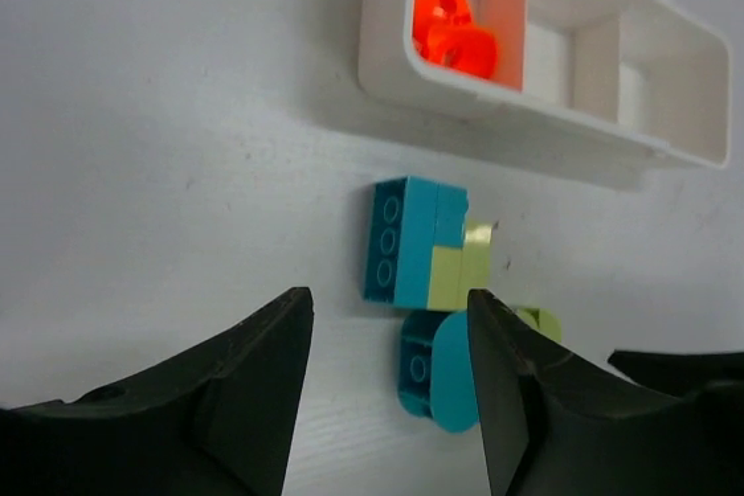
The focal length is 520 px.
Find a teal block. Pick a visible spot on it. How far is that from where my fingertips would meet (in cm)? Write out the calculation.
Where the fingertips would meet: pixel (395, 297), depth ≈ 14.9 cm
Teal block: pixel (453, 200), depth ≈ 26.4 cm
Forward = object depth - fingertip depth = 26.4 - 14.9 = 11.5 cm
Right of the fingertips ≈ 2.5 cm
Down from the fingertips ≈ -3.7 cm
Total distance = sqrt(forward^2 + right^2 + down^2) = sqrt(11.5^2 + 2.5^2 + (-3.7)^2) = 12.3 cm
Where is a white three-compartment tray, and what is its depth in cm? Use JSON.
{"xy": [603, 61], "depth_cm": 33.6}
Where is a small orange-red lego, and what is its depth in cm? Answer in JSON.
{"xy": [449, 41], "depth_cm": 26.9}
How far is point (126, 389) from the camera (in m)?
0.075
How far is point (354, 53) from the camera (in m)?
0.268
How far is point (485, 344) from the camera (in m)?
0.121
